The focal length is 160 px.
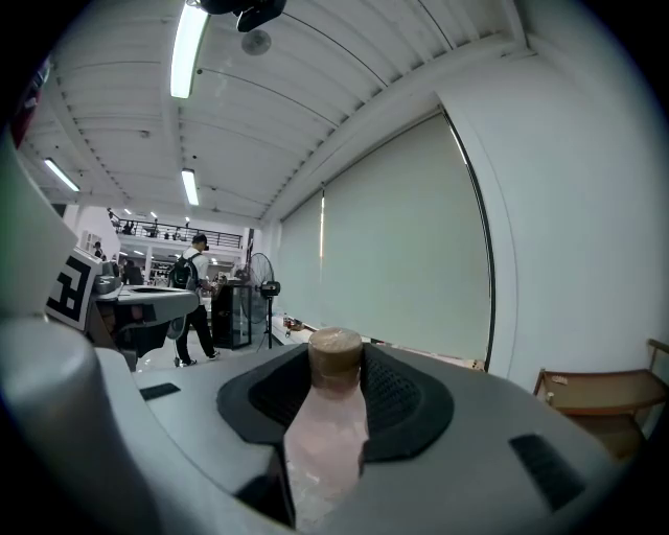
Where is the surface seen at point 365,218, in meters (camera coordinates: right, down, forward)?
(0.271, -0.472, 1.572)

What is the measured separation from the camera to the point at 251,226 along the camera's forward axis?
12.936 feet

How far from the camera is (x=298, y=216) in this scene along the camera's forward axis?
280.6 centimetres

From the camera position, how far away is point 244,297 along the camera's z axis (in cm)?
239.4

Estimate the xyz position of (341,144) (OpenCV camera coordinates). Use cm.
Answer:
(2.7, -141.0, 158.8)

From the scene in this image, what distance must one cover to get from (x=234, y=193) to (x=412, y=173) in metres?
3.327

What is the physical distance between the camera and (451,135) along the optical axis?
90.4 centimetres

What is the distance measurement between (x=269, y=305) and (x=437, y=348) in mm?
1656

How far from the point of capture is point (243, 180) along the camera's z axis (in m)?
2.419

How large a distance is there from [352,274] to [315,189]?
1623 mm

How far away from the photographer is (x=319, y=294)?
2072 mm

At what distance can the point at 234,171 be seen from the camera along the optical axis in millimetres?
2167

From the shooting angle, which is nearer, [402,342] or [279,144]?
[402,342]

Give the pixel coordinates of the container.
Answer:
(324,424)

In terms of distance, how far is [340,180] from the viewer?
1.950 m

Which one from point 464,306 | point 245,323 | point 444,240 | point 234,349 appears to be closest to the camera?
point 464,306

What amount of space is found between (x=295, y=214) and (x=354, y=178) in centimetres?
159.9

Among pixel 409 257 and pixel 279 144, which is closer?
pixel 409 257
